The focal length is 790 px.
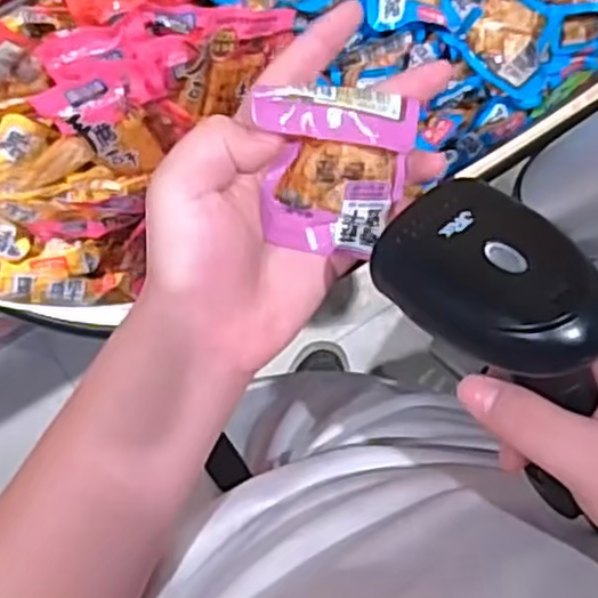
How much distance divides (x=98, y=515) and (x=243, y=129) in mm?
176

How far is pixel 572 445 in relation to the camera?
0.944ft

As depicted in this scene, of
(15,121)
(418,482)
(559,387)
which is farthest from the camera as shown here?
(15,121)

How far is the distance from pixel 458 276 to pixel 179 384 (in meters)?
0.128

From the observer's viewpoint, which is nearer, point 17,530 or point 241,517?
point 17,530

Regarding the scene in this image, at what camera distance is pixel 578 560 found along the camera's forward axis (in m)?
0.335

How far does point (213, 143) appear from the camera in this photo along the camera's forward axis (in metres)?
0.325

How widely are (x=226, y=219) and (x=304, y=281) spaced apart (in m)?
0.052

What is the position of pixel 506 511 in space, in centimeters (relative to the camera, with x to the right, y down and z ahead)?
(9.7, 10.0, 36.6)

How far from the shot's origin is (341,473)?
424mm

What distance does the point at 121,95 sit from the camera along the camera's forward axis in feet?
1.637

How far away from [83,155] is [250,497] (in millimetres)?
261

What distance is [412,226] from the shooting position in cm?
30.4

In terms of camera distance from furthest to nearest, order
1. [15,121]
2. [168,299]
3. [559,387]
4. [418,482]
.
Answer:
[15,121]
[418,482]
[168,299]
[559,387]

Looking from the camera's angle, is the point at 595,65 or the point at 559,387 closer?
the point at 559,387

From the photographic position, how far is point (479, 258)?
0.951 feet

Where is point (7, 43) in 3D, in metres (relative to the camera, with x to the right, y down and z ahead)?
(-0.171, -0.152, 0.492)

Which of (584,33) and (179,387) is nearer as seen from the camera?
(179,387)

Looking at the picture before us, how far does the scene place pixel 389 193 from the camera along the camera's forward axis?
0.364 meters

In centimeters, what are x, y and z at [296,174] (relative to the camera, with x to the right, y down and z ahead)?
(-0.1, -5.4, 34.6)

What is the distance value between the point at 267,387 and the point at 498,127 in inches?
9.90

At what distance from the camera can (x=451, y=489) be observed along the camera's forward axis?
1.266ft
